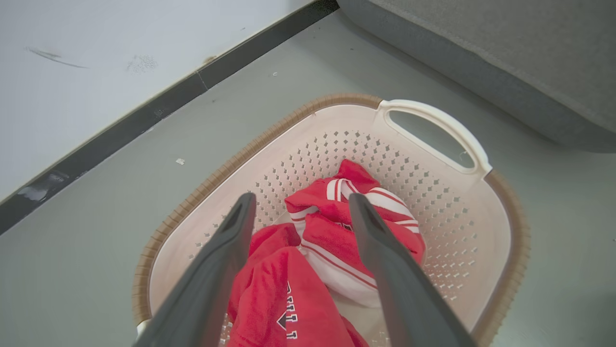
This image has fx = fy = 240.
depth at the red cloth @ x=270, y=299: 7.3 in
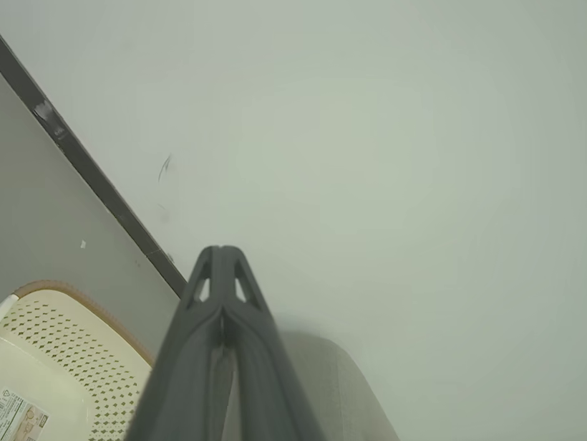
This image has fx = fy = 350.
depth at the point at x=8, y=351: 15.8 in
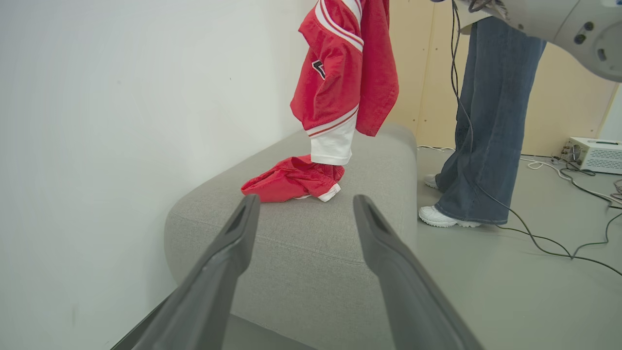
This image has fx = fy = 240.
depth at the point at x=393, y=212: 18.4 in
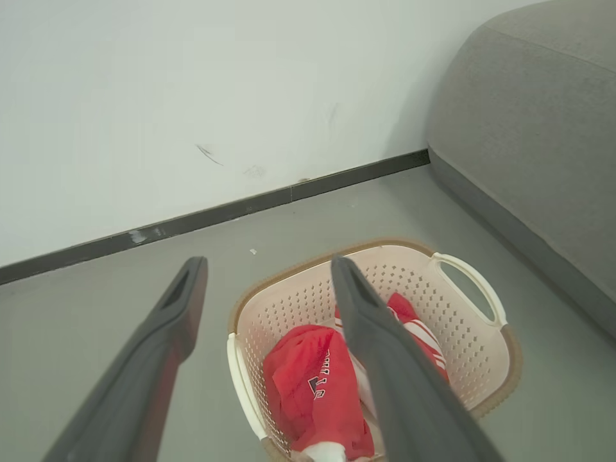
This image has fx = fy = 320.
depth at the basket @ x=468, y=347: 15.5 in
